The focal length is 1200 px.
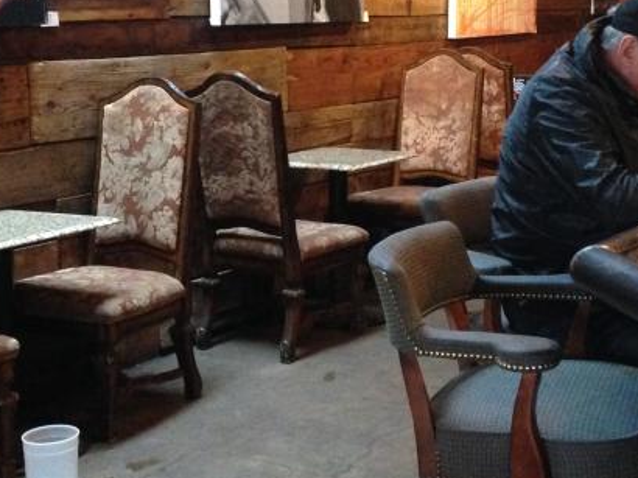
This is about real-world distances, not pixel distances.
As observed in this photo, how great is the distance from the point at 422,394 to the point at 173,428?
1991mm

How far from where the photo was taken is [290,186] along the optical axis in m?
4.63

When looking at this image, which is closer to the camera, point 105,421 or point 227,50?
point 105,421

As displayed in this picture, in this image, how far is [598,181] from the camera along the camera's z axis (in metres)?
2.71

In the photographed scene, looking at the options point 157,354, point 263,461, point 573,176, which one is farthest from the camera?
point 157,354

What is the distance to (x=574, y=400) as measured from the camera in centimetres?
224

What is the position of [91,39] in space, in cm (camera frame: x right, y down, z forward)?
(-84, -74, 440)

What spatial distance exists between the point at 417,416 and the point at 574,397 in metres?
0.31

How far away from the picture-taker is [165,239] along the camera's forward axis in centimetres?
427

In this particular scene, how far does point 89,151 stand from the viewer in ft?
14.6

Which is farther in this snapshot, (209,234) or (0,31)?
(209,234)

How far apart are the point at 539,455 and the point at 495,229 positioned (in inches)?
34.6

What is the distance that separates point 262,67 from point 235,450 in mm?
1944

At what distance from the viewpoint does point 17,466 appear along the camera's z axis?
3703 mm

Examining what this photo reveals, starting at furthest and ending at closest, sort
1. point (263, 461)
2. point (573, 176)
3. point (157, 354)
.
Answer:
point (157, 354), point (263, 461), point (573, 176)

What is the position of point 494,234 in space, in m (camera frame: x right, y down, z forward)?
(0.42, -0.01, 2.88)

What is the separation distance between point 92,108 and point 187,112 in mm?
425

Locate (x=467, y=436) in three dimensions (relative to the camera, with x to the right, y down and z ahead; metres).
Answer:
(0.26, 0.34, 2.14)

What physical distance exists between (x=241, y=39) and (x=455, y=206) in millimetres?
2371

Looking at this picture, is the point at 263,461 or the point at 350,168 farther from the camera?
the point at 350,168

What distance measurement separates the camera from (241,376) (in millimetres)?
4572

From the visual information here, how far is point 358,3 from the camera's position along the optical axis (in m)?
5.62

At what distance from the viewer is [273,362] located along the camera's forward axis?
4743 millimetres
